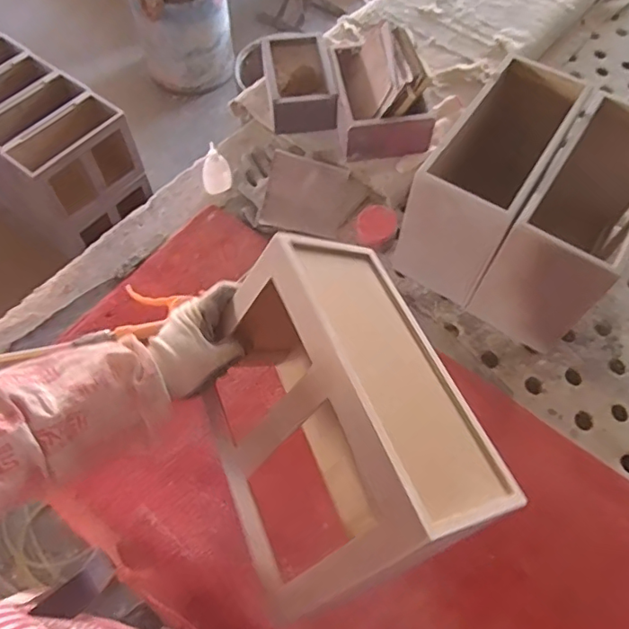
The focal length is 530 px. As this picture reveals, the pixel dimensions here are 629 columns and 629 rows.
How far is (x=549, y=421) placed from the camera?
2.260 feet

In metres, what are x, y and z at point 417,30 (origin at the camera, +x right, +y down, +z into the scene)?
(0.197, -0.545, 1.008)

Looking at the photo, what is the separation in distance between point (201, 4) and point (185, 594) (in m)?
1.87

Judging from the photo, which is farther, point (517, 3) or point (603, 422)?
point (517, 3)

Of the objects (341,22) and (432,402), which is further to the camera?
(341,22)

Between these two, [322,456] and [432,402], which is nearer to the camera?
[432,402]

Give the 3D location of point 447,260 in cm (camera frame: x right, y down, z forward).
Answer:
(17.9, -7.4, 71.2)

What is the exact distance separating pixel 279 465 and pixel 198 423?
0.409 ft

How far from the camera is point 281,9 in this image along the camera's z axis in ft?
7.60

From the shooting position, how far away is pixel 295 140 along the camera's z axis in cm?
87.1

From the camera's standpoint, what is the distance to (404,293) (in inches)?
30.48

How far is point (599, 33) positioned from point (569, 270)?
800 mm

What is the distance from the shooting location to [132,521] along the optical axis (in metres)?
0.60

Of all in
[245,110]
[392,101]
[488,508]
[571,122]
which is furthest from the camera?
[245,110]

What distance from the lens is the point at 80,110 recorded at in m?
1.30

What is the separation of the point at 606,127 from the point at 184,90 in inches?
68.18

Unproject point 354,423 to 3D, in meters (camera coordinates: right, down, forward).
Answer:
(0.029, 0.081, 0.388)

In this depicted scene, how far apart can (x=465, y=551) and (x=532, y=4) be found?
1.04 metres

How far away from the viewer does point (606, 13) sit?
3.687 ft

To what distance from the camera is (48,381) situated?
0.43 meters

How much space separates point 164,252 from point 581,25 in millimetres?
985

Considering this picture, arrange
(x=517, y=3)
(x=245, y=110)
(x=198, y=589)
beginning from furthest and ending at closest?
(x=517, y=3)
(x=245, y=110)
(x=198, y=589)

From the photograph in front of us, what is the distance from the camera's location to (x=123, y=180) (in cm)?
140.6
